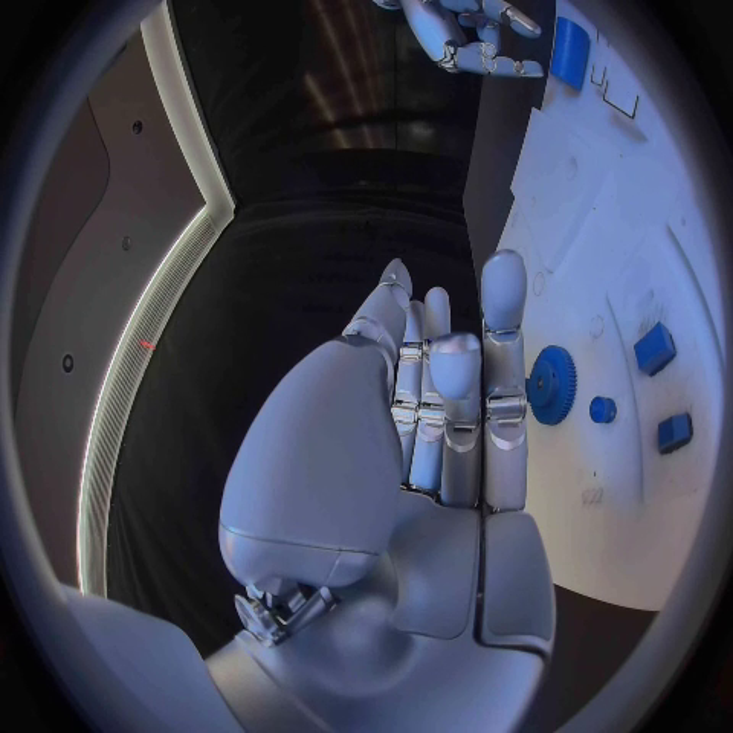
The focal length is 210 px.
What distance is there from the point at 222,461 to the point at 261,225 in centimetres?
126.6

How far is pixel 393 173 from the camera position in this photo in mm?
1065

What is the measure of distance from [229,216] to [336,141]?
1134 millimetres

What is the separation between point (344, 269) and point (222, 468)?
2.768 feet

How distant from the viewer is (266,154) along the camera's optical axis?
1100mm

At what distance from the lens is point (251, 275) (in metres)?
1.03

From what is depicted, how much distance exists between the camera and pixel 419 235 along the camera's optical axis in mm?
930

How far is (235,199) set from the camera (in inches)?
55.97

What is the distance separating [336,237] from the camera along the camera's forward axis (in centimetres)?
100.7

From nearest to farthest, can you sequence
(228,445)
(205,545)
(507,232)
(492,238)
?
(507,232) < (492,238) < (205,545) < (228,445)

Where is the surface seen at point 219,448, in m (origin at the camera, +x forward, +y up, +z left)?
(0.676, -0.261, 0.596)

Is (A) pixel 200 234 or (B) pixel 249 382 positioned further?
(A) pixel 200 234

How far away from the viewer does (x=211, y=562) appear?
458 millimetres

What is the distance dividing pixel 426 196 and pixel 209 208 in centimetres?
168.5

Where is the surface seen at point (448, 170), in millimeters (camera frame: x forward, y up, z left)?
(951, 904, -454)

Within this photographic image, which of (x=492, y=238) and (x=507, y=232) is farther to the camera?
(x=492, y=238)

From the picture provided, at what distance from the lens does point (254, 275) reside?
102.3 cm

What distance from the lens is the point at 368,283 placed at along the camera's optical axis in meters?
0.84

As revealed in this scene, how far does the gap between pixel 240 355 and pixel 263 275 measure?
396 millimetres

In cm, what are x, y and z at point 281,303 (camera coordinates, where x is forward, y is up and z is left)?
(89.4, 23.4, 40.2)

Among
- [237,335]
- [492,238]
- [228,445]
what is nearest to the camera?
[492,238]

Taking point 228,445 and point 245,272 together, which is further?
point 245,272

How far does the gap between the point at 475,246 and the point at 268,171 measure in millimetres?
1595
